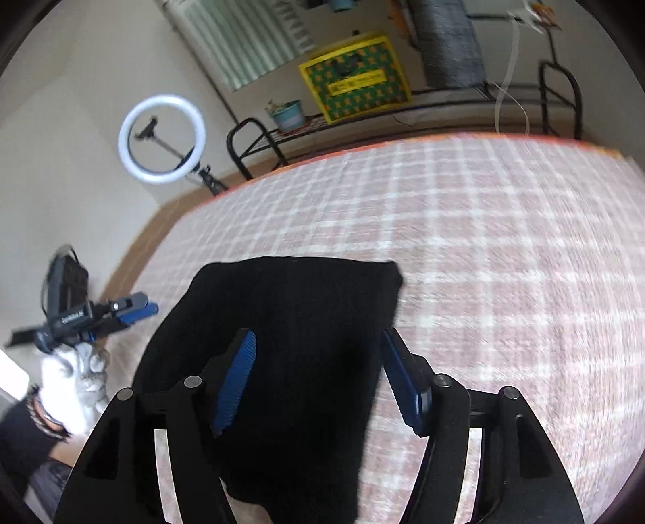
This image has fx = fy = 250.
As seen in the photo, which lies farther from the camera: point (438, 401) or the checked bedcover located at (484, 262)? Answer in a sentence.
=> The checked bedcover located at (484, 262) is more distant.
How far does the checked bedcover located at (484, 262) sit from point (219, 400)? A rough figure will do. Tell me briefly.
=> Somewhere around 8 inches.
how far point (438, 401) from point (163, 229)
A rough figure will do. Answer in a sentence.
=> It's about 85 inches.
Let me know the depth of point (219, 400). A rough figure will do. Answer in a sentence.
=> It's 3 inches away.
